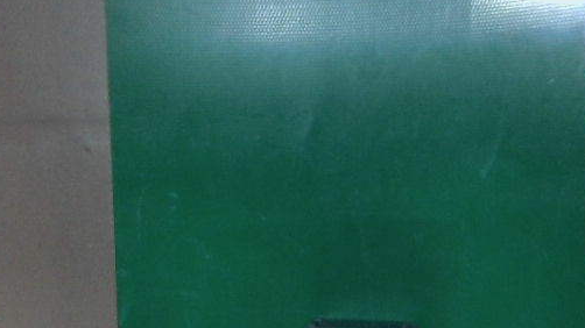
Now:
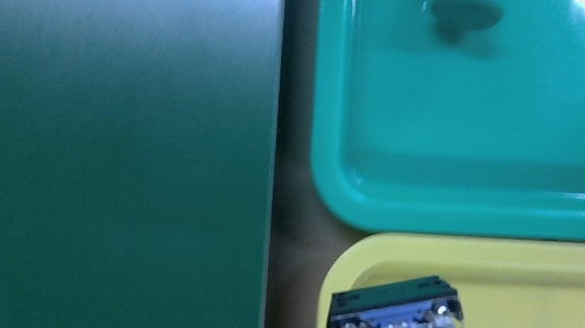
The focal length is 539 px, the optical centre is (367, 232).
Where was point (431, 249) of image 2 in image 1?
out of view
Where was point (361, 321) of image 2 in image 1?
moved
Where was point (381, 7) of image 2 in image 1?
out of view
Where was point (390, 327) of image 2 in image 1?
moved
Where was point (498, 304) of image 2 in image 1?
out of view
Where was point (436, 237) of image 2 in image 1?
out of view
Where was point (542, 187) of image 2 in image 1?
out of view
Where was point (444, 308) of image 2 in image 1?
moved
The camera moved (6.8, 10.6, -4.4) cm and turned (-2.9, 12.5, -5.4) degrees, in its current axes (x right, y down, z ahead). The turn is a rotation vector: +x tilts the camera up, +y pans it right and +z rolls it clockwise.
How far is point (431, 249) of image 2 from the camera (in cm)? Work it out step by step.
Match in image 1: out of view, so can't triangulate
Estimated depth ≈ 28.3 cm
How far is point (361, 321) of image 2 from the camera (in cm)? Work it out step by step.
Match in image 1: it moved, so can't triangulate
Estimated depth ≈ 14.9 cm
